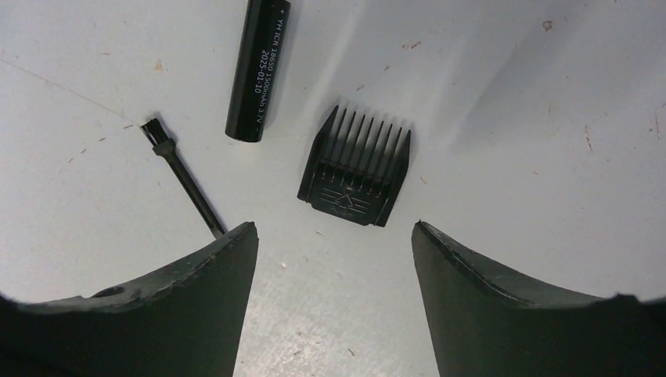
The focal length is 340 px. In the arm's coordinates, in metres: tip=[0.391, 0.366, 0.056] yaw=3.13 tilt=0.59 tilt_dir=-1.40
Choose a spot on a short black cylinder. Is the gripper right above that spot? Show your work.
Short black cylinder: pixel (265, 20)
Where the gripper would land: (342, 204)
Offset right in the image: about -0.033 m
Offset up in the image: about 0.088 m
Image right, in the arm's axes = (cos(yaw), sin(yaw)) = (cos(3.13), sin(3.13)) = (-1.000, 0.012)
Image up, in the arm's axes = (-sin(yaw), cos(yaw)) = (-0.012, -1.000)
Move = offset right * image right + offset up * image up = -0.033 * (-1.000, 0.012) + 0.088 * (-0.012, -1.000) = (0.032, -0.088) m
New position = tip + move = (0.391, 0.366) + (0.032, -0.088) = (0.423, 0.278) m
Length of the move = sqrt(0.032^2 + (-0.088)^2) = 0.094 m
Lined up (within 0.02 m)? 0.094 >= 0.02, so no
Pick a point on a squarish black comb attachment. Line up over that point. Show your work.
Squarish black comb attachment: pixel (356, 165)
Where the gripper would land: (342, 204)
Offset right in the image: about 0.007 m
Offset up in the image: about 0.022 m
Image right, in the arm's axes = (cos(yaw), sin(yaw)) = (cos(3.13), sin(3.13)) = (-1.000, 0.012)
Image up, in the arm's axes = (-sin(yaw), cos(yaw)) = (-0.012, -1.000)
Move = offset right * image right + offset up * image up = 0.007 * (-1.000, 0.012) + 0.022 * (-0.012, -1.000) = (-0.007, -0.022) m
New position = tip + move = (0.391, 0.366) + (-0.007, -0.022) = (0.384, 0.344) m
Length of the move = sqrt((-0.007)^2 + (-0.022)^2) = 0.023 m
Lined up before the move (within 0.02 m)? 0.023 >= 0.02, so no
